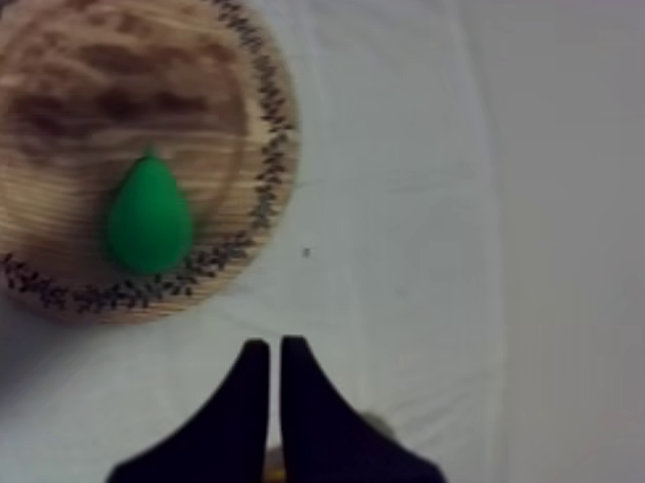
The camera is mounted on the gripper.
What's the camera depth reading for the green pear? Around 33 centimeters.
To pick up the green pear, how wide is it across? Around 6 centimeters.
